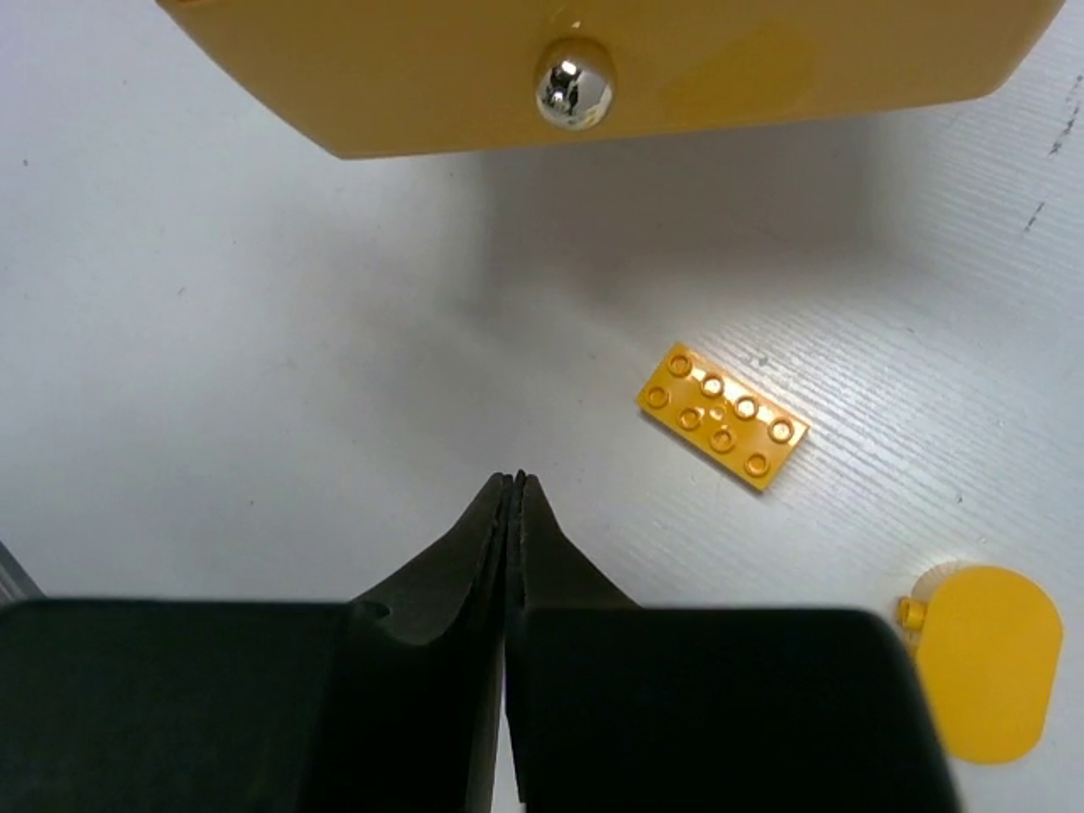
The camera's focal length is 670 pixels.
(1) Identify the smaller object in real life: the metal knob or the yellow lego at (739,427).
A) the yellow lego B) the metal knob
Solution: B
(2) Quick one: in the image, is the metal knob right of the yellow lego at (739,427) or left of it?
A) left B) right
Solution: A
(3) If the robot picked up the metal knob, which way would it have to carry it in the image to reach the yellow lego at (739,427), down or up?
A) up B) down
Solution: B
(4) From the camera's point of view, does the yellow lego at (739,427) need to move closer or farther to get to the metal knob?
A) closer B) farther
Solution: A
